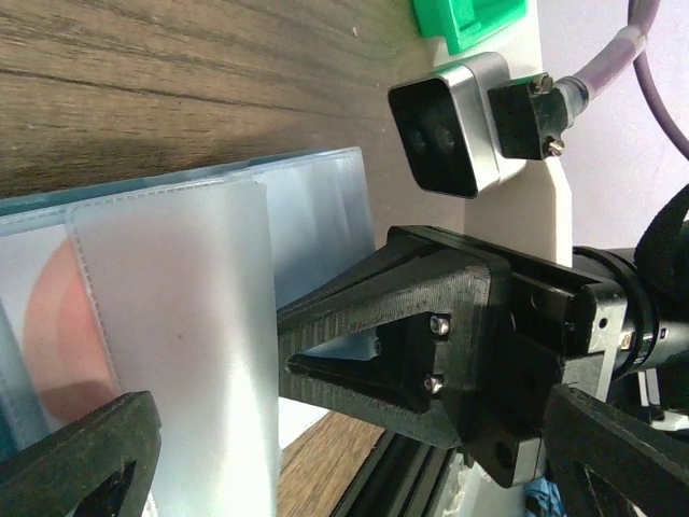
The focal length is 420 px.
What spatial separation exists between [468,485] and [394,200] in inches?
10.93

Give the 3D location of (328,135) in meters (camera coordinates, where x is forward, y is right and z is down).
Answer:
(0.206, -0.010, -0.062)

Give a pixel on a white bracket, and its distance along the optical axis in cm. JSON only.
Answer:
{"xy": [544, 205], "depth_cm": 14.2}

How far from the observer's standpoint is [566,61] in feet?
1.97

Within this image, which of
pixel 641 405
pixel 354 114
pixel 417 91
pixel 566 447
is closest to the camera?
pixel 566 447

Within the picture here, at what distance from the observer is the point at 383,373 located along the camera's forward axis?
15.9cm

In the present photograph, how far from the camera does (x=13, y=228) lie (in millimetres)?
84

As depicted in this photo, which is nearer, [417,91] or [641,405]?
[417,91]

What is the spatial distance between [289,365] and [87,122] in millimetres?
86

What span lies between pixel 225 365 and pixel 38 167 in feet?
0.22

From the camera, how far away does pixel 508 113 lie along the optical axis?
12.5cm

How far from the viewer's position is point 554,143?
0.397ft

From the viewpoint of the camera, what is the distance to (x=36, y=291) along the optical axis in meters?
0.09

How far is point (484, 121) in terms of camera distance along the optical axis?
130mm

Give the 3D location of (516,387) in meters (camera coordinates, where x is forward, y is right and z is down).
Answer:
(0.132, 0.053, 0.039)

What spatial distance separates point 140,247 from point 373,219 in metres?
0.16

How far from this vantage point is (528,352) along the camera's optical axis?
12.7cm
